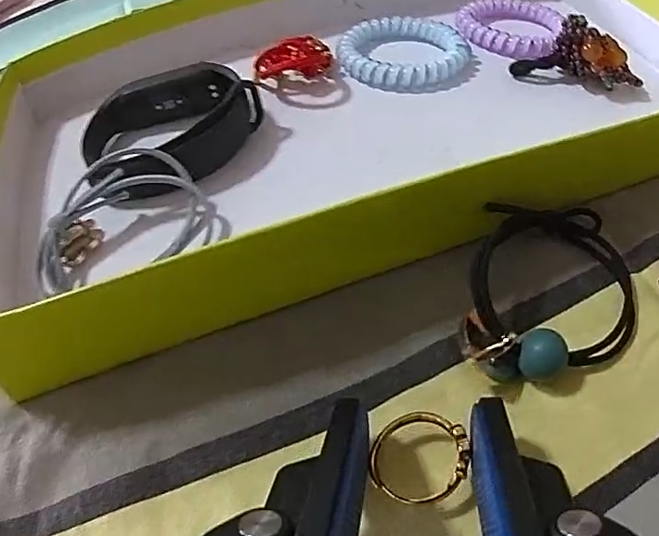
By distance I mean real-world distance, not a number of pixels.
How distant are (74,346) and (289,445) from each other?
0.059m

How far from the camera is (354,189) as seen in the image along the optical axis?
17.9 cm

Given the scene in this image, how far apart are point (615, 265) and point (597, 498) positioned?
2.76 inches

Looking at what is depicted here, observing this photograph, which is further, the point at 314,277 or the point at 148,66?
the point at 148,66

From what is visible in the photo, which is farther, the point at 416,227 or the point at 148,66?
the point at 148,66

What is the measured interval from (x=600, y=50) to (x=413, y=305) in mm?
131

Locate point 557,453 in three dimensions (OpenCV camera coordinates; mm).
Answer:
(53, 45, 122)

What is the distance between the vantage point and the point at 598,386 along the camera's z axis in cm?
13.1

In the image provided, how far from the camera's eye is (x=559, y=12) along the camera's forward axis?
0.777ft

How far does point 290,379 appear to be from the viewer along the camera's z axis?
142 mm

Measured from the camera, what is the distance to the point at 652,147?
0.516 ft

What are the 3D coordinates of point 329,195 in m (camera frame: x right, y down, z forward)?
(0.000, -0.023, 0.178)

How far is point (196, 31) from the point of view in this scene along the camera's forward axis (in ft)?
0.769

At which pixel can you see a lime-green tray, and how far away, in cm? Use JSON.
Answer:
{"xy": [337, 260], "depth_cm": 14.5}

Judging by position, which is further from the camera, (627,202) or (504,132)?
(504,132)

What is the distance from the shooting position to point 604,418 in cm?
12.6

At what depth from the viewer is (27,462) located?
0.131m

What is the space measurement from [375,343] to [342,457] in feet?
0.162

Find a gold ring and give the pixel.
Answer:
(420, 460)
